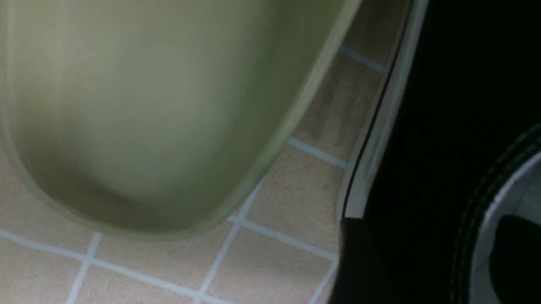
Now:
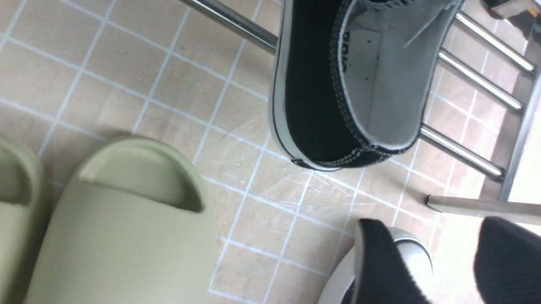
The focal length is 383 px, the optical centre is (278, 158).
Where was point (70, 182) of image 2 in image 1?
out of view
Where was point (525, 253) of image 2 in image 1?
on the gripper
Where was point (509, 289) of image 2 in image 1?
on the gripper
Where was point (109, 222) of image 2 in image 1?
out of view
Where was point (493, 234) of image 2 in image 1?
on the gripper
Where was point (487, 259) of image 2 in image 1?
on the gripper
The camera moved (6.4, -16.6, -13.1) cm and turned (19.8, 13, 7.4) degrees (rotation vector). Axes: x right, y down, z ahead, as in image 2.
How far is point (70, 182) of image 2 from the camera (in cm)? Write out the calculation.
Same point in image 1: out of view, so can't triangulate
Depth: about 24.1 cm
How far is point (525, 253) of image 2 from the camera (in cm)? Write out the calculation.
Same point in image 1: it moves with the camera, so can't triangulate
Depth: about 8.9 cm
